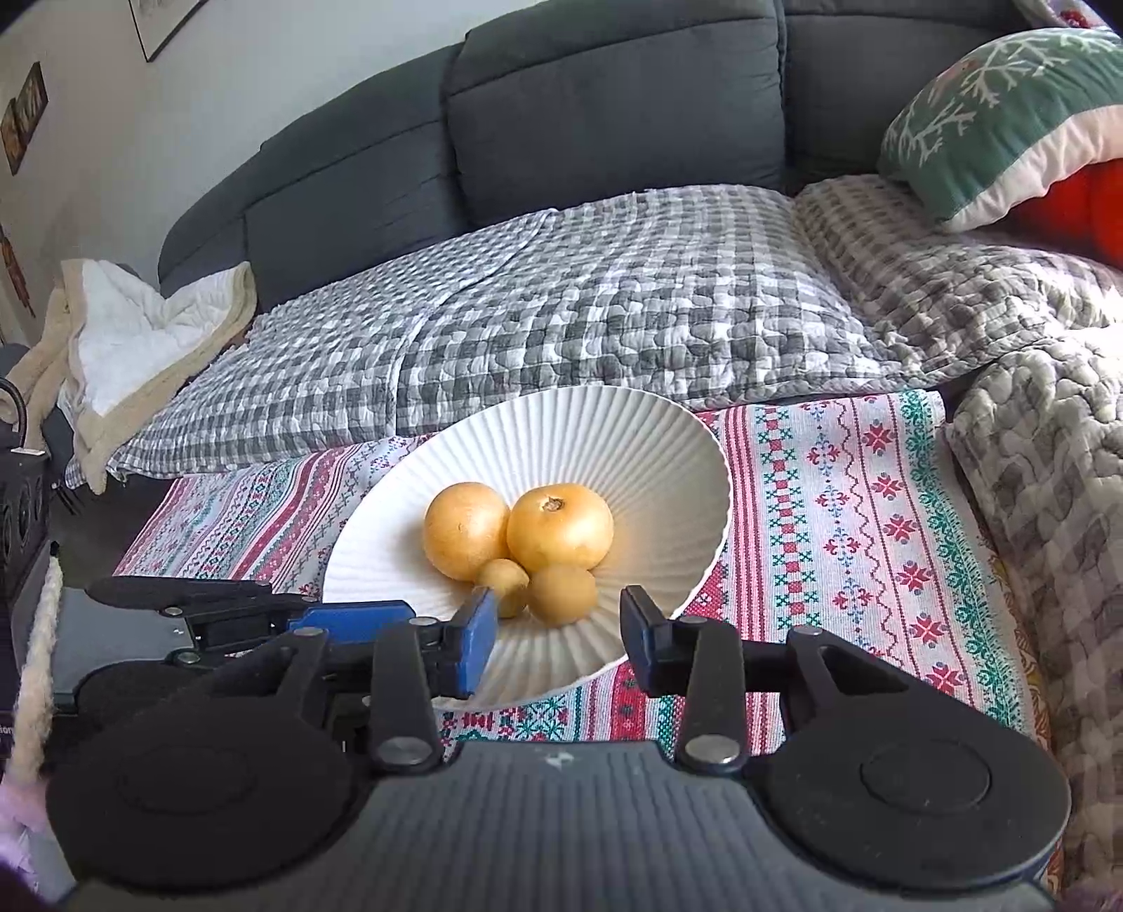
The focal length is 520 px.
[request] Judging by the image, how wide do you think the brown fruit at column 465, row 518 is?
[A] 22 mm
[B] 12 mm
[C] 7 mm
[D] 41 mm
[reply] D
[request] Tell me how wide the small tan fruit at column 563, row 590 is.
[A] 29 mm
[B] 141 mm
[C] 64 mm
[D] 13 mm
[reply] A
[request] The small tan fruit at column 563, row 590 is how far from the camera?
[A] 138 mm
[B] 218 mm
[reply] B
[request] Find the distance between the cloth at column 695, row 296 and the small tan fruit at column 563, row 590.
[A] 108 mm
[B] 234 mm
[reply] B
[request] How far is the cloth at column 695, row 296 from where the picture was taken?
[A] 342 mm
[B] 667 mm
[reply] A
